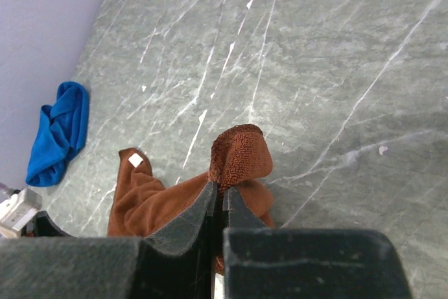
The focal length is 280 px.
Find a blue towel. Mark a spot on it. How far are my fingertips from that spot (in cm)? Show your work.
Where the fingertips would meet: at (223, 190), depth ≈ 14.9 cm
Blue towel: at (60, 140), depth ≈ 61.1 cm
Ahead = object depth - fingertip depth = 61.1 - 14.9 = 46.2 cm
Right of the fingertips ≈ -37.5 cm
Down from the fingertips ≈ -5.1 cm
Total distance = √(ahead² + right² + down²) = √(46.2² + (-37.5)² + (-5.1)²) = 59.7 cm
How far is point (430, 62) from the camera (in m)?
0.29
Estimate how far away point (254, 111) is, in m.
0.39
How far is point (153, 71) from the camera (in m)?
0.54
